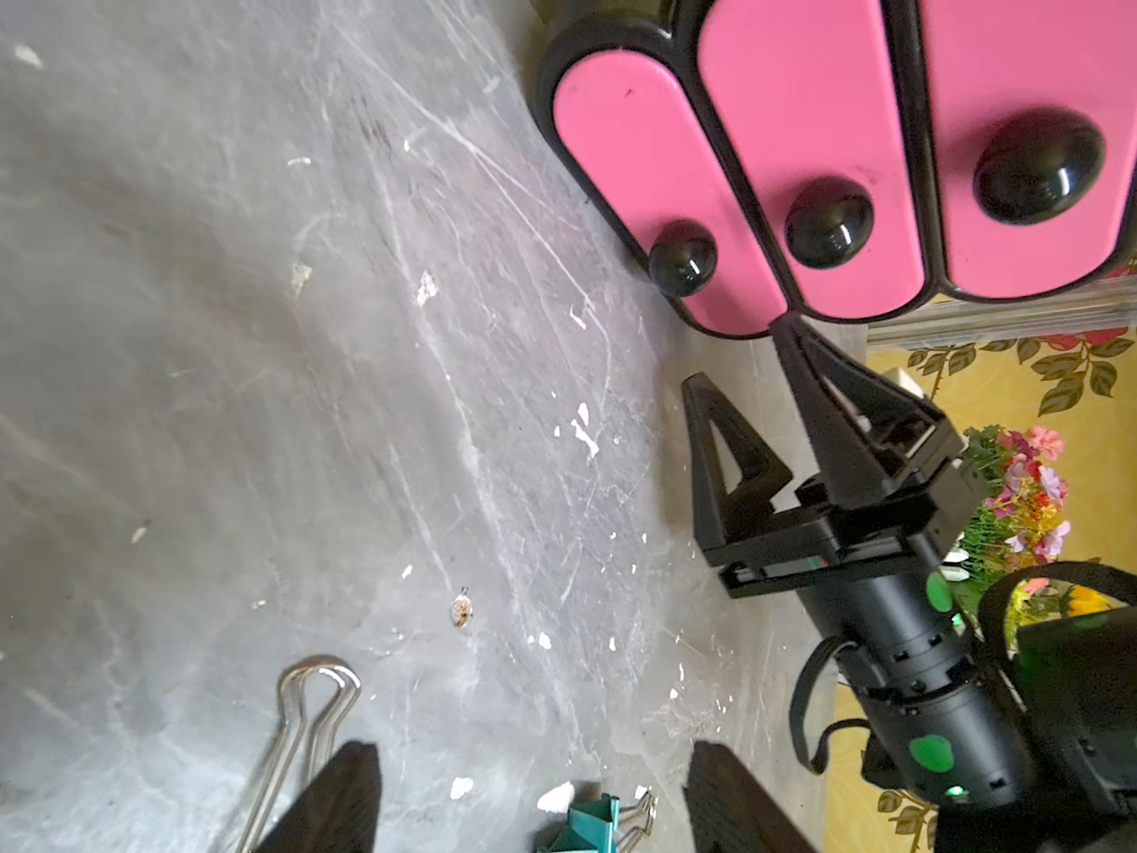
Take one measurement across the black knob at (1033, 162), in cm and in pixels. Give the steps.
Physical span ≈ 3.1 cm
Edges: (998, 133), (1078, 201)
Apparent span = √((1078 − 998)² + (201 − 133)²) = 105 px
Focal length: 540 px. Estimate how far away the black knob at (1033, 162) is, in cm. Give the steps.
Depth = focal length × physical span ÷ apparent span = 540 × 3.1 ÷ 105 = 15.9 cm
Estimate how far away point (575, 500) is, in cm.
24.3
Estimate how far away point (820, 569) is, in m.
0.233
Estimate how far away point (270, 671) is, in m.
0.142
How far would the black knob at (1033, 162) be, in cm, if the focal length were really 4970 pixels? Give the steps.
Depth = focal length × physical span ÷ apparent span = 4970 × 3.1 ÷ 105 = 146.7 cm
